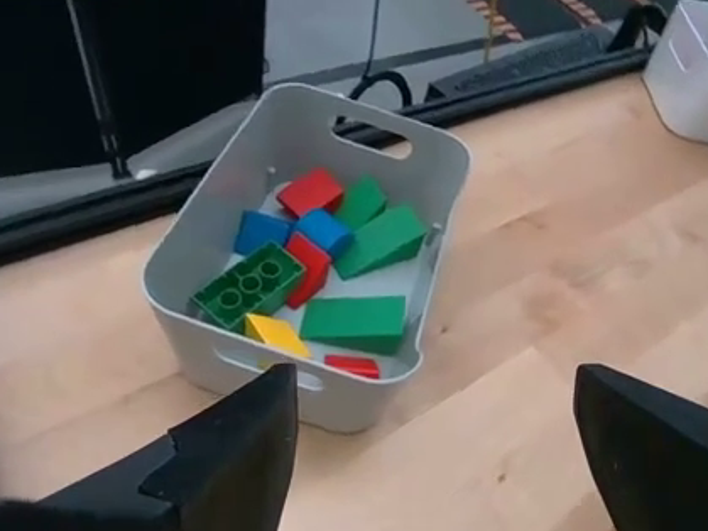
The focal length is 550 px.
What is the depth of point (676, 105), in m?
0.565
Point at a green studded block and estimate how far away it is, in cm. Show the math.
Pixel: (252, 288)
Edges: (235, 266), (269, 315)
Size in pixels = √((269 - 235)² + (315 - 266)²) = 60 px
Real size ≈ 3.8 cm
Distance = focal length × real size / size in pixels = 550 × 3.8 / 60 = 34.8 cm
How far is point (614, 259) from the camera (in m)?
0.443
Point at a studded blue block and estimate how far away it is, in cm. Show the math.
Pixel: (320, 227)
Edges: (305, 215), (346, 248)
Size in pixels = √((346 - 305)² + (248 - 215)²) = 53 px
Real size ≈ 3.6 cm
Distance = focal length × real size / size in pixels = 550 × 3.6 / 53 = 37.4 cm
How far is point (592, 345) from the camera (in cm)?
38.7
